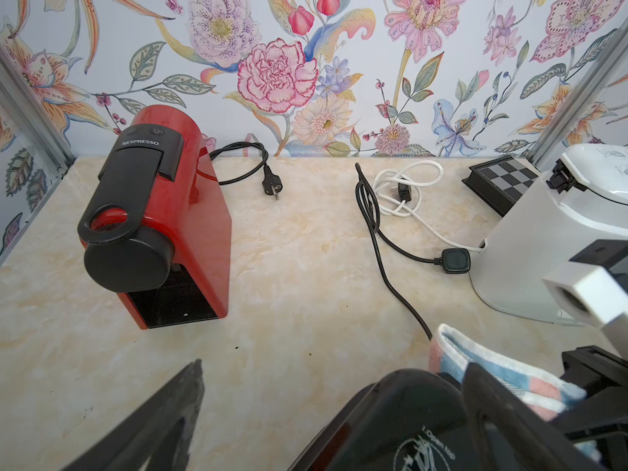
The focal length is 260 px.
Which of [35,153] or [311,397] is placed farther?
[35,153]

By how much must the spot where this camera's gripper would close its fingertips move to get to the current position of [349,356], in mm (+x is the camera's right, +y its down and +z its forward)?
(42, 103, 259)

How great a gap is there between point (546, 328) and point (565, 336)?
0.03m

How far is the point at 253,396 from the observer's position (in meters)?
0.32

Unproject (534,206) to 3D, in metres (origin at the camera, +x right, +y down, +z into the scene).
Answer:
(0.292, -0.036, 0.325)

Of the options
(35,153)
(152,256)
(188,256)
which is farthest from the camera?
(35,153)

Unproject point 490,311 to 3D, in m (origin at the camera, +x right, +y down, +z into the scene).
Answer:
(0.287, 0.116, 0.409)

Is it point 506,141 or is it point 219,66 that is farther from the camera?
point 506,141

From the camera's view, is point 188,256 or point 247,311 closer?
point 188,256

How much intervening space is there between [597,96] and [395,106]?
0.52 meters

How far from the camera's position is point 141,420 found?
0.07 m

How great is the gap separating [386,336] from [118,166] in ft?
1.19

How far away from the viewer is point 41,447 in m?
0.29

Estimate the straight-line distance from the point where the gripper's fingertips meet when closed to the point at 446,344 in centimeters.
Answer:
12.0

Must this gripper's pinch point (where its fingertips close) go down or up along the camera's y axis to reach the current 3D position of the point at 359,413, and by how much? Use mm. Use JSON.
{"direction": "down", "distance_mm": 27}

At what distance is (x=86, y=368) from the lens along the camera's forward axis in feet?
1.10

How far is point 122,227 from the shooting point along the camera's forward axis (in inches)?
8.31

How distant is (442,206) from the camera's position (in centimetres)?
55.8

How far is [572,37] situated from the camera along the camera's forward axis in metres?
0.53

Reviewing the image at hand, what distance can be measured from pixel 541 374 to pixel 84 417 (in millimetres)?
428

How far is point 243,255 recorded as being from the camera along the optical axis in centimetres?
44.4

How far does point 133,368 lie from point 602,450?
0.43m

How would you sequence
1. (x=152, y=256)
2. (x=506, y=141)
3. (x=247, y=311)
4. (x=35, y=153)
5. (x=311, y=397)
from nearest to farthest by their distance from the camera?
1. (x=152, y=256)
2. (x=311, y=397)
3. (x=247, y=311)
4. (x=35, y=153)
5. (x=506, y=141)

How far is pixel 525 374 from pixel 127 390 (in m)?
0.39

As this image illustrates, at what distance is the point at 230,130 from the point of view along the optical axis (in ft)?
1.95

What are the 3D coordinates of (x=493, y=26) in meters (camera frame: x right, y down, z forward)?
(0.367, -0.398, 0.500)

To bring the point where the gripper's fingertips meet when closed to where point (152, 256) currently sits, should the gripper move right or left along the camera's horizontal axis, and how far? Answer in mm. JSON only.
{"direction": "left", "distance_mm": 143}
